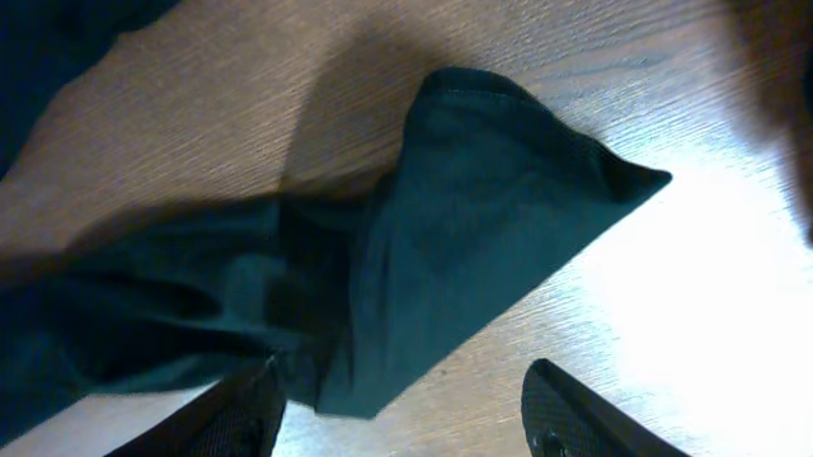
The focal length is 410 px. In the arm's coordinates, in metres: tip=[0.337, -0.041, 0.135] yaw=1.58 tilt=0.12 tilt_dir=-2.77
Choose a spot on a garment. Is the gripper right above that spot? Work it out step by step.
Garment: pixel (459, 258)
Where the gripper would land: (412, 239)
Gap right in the image ~ 0.021 m
Gap up in the image ~ -0.008 m
Image right, in the arm's axes = (cos(yaw), sin(yaw)) = (cos(1.58), sin(1.58)) = (-0.009, 1.000)
Image up, in the arm's axes = (-sin(yaw), cos(yaw)) = (-1.000, -0.009)
Move = gap right * image right + gap up * image up = 0.021 * (-0.009, 1.000) + (-0.008) * (-1.000, -0.009) = (0.008, 0.021) m
Goal = tip + move = (0.337, -0.041) + (0.008, 0.021) = (0.345, -0.020) m
Distance to move = sqrt(0.008**2 + 0.021**2) = 0.022 m
Lined up (within 0.02 m)? 0.022 >= 0.02, so no
